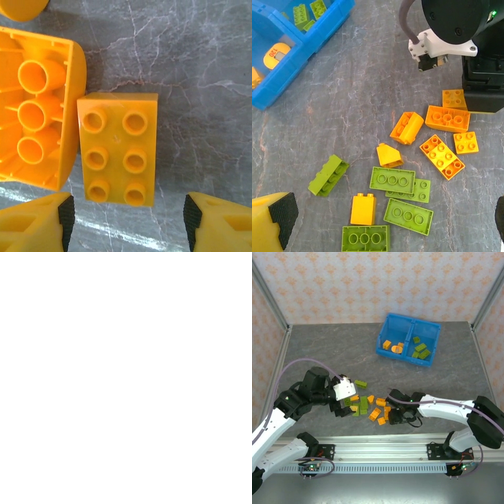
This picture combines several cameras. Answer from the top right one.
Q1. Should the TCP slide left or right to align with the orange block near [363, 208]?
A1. left

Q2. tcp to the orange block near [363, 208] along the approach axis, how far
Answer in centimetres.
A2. 14.6 centimetres

